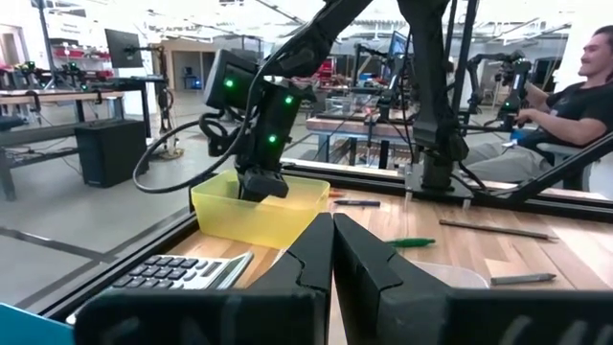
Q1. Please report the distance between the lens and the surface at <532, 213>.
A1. I'd say 56.9 centimeters.

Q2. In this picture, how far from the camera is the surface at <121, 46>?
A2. Roughly 343.8 centimeters from the viewpoint.

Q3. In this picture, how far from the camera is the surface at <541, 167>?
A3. 161.7 centimeters from the camera.

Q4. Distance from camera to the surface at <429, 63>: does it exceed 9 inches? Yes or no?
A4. Yes

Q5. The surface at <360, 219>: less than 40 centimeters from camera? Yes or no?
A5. No

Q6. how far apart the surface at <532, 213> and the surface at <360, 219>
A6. roughly 33.0 centimeters

